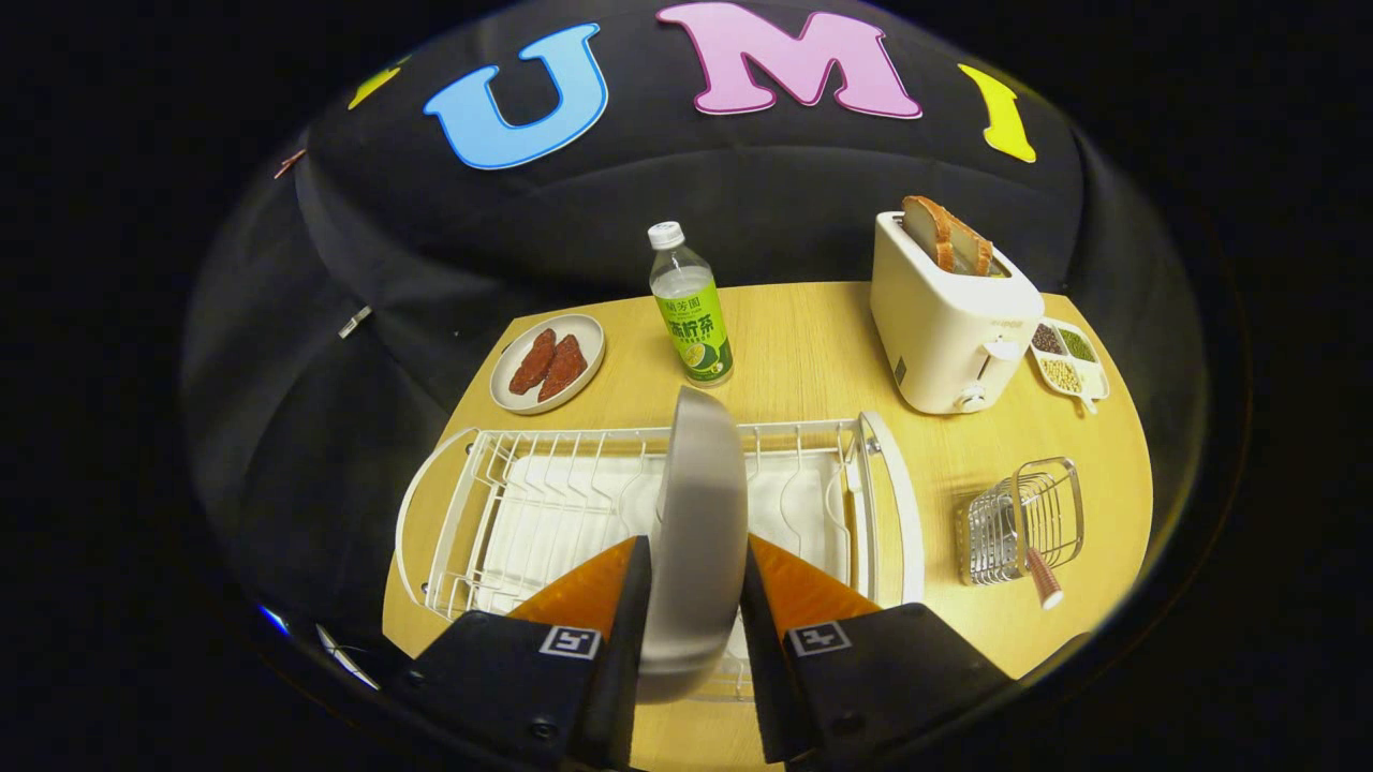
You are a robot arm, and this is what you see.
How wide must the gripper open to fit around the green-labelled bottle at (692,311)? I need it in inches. About 2.2 in.
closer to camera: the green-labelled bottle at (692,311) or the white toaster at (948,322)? The white toaster.
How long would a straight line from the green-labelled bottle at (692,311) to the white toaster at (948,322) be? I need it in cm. About 22.1 cm.
